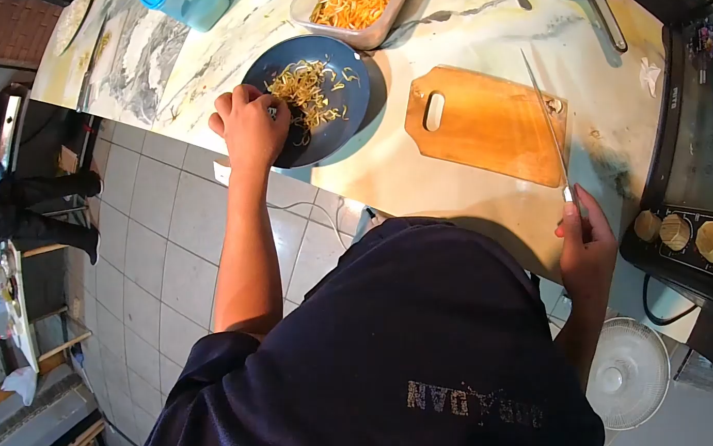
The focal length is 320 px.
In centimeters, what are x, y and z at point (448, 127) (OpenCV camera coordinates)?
(12.4, -13.3, 41.0)

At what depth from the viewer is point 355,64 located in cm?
40.0

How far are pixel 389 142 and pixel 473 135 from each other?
4.67 inches

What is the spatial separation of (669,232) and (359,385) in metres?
0.400

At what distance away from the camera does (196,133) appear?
0.499 meters

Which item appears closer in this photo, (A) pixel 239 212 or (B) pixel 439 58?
(A) pixel 239 212

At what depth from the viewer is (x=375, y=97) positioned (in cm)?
43.9

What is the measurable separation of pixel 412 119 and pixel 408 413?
0.369 meters

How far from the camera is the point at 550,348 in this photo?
258mm

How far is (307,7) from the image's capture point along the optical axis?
0.418 metres

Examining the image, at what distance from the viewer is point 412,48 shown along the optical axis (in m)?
0.419

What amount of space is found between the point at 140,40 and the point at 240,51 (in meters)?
0.334

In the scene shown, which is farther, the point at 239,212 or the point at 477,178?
the point at 477,178

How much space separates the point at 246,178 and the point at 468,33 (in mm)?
381

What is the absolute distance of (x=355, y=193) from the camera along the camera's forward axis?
45.9 cm

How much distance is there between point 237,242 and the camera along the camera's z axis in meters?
0.370

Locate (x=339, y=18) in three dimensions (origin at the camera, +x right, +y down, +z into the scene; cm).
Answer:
(-3.2, -29.8, 39.4)

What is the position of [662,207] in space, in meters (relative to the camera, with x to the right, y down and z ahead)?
(0.432, -0.038, 0.295)

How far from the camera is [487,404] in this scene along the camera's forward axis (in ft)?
0.517

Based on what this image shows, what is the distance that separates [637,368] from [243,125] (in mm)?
1468
